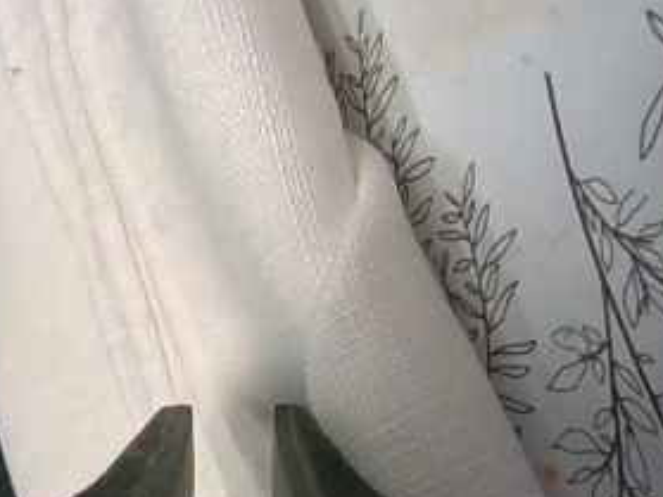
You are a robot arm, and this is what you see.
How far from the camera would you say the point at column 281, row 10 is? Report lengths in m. 0.128 m
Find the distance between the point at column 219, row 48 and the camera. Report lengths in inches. 5.0 in
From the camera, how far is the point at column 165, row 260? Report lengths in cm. 15.9 cm
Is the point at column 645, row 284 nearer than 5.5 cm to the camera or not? no
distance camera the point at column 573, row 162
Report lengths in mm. 103 mm
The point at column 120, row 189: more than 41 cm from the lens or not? no
